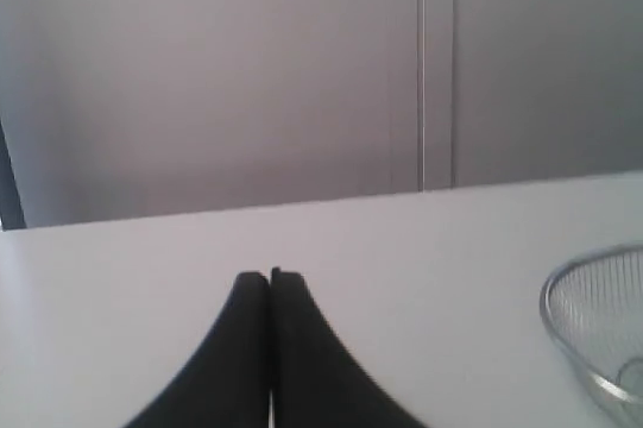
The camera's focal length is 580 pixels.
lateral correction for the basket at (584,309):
right: 24 cm
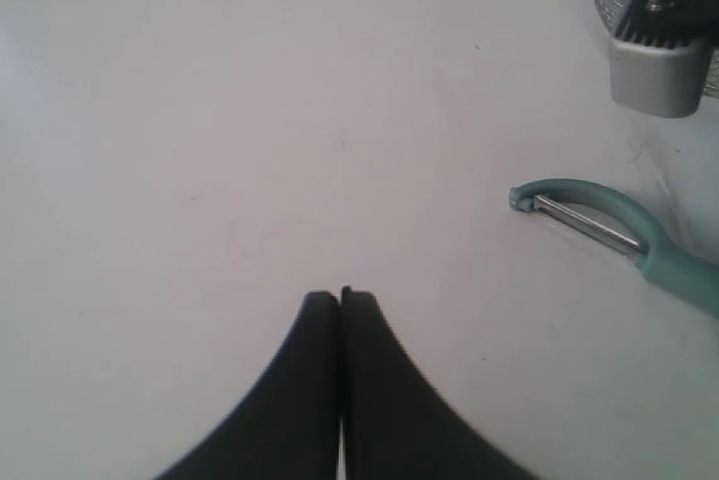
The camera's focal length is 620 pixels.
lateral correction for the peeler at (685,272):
right: 14 cm
